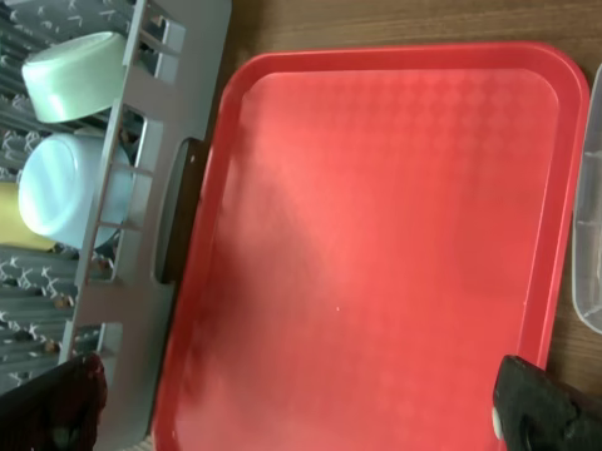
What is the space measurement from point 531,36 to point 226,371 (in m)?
0.366

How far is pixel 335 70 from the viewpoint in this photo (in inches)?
14.16

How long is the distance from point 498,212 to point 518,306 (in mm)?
66

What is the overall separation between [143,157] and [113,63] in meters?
0.088

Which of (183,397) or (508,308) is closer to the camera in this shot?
(508,308)

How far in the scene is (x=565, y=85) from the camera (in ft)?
0.914

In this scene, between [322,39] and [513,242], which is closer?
[513,242]

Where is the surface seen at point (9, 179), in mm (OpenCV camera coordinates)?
(-366, -58, 506)

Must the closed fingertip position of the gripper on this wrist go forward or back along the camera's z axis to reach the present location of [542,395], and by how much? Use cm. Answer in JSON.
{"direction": "back", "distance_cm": 1.8}

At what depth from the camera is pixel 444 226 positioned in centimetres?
30.4

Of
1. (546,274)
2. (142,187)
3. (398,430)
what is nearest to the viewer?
(546,274)

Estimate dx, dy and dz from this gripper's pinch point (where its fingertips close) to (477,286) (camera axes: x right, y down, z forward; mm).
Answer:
(126, 9, 194)

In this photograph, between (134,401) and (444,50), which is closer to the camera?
(444,50)

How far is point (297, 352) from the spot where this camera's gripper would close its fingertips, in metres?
0.255

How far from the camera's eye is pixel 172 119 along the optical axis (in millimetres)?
376

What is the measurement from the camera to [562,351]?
0.263 metres

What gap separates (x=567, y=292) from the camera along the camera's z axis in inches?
10.44

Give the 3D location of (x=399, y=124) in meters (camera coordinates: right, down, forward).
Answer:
(0.080, -0.082, 0.329)

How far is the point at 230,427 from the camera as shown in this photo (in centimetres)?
35.7

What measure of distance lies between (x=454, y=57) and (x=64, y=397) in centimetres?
32.7

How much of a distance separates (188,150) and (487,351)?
0.309 meters

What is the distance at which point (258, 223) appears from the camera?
0.372 m

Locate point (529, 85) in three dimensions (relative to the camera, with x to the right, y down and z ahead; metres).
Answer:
(0.166, -0.101, 0.292)

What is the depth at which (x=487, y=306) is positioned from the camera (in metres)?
0.285

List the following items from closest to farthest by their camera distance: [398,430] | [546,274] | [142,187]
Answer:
[546,274], [398,430], [142,187]

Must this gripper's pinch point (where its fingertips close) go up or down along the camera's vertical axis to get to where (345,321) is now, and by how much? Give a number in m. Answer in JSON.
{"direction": "down", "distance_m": 0.042}

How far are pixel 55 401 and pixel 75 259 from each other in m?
0.419
